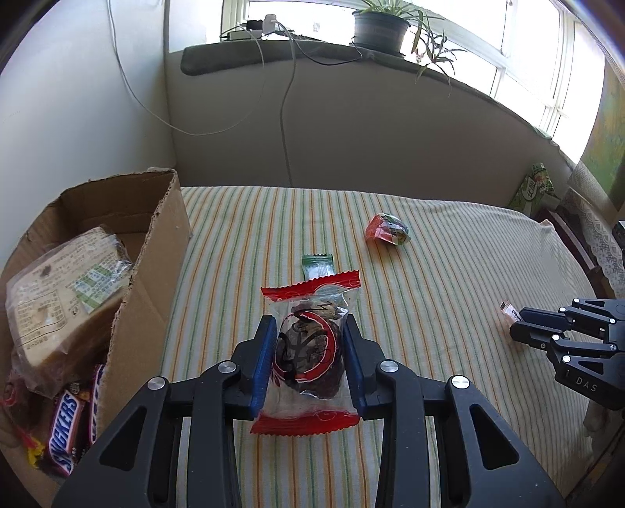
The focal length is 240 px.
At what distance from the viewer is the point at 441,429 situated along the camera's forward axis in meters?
0.055

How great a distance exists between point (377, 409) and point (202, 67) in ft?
2.063

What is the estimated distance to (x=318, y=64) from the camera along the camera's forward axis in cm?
39.4

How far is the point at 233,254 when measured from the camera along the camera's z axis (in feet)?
0.620

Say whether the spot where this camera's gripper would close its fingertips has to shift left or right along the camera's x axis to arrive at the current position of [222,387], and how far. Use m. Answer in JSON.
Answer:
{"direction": "left", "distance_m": 0.027}

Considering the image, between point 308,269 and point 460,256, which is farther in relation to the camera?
point 460,256

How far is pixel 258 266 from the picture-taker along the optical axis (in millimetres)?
183

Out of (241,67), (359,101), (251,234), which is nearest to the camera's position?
(251,234)

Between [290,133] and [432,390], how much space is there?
0.575 meters

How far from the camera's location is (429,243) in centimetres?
22.2

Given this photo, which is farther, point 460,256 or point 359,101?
point 359,101

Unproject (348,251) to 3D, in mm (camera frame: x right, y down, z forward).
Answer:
(34, -7, 202)

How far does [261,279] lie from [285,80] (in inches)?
18.82

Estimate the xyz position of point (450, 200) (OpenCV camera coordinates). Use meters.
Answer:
(0.466, -0.195, 0.672)

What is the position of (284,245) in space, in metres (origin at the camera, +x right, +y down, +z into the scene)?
(-0.019, -0.012, 0.200)

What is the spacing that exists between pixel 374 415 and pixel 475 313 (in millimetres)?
165

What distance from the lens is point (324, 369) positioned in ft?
0.319

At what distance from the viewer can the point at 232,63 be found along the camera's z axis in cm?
37.8

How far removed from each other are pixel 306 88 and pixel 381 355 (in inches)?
21.56

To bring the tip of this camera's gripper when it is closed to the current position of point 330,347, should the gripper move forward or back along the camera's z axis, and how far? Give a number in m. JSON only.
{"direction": "back", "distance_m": 0.029}

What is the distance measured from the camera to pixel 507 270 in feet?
0.680

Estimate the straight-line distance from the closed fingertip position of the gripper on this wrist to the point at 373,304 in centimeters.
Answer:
6.2

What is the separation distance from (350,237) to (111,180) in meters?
0.229

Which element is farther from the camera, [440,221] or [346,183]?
[346,183]

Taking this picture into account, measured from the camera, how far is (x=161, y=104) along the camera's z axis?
1.308 feet

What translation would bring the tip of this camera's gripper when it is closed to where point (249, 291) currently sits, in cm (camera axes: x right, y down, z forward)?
(-4.2, -1.2, 3.7)

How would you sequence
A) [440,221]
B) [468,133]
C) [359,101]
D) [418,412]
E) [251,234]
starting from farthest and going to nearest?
[468,133] > [359,101] > [440,221] > [251,234] > [418,412]
